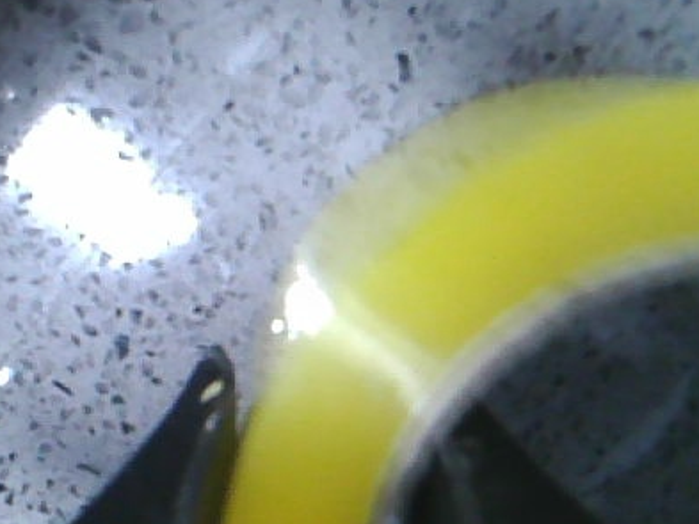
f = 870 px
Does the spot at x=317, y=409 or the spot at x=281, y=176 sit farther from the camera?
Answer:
spot at x=281, y=176
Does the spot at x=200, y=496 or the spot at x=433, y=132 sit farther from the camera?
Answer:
spot at x=433, y=132
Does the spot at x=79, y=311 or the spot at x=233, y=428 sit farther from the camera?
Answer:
spot at x=79, y=311
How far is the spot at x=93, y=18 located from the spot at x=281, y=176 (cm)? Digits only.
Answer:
3.8
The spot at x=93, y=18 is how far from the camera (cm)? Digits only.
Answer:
13.0
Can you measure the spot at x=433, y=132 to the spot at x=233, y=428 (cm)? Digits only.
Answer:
5.5
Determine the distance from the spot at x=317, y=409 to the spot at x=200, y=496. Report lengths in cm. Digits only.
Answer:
1.5
